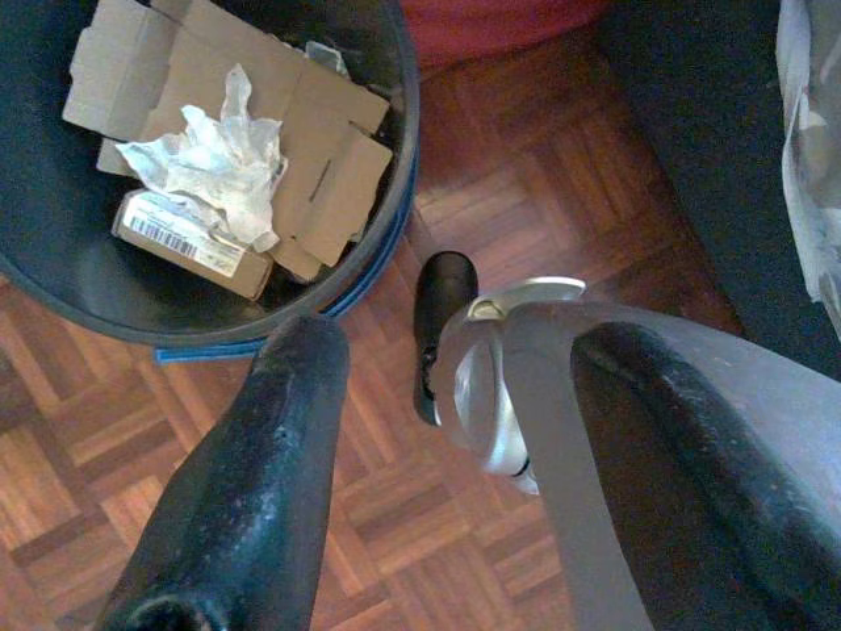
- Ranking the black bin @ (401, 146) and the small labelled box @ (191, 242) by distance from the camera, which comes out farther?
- The small labelled box is the more distant one.
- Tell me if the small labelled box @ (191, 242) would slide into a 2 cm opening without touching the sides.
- No.
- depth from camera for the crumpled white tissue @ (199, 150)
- The crumpled white tissue @ (199, 150) sits about 44.3 cm away.
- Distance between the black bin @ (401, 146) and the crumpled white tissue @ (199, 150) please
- roughly 19.8 cm
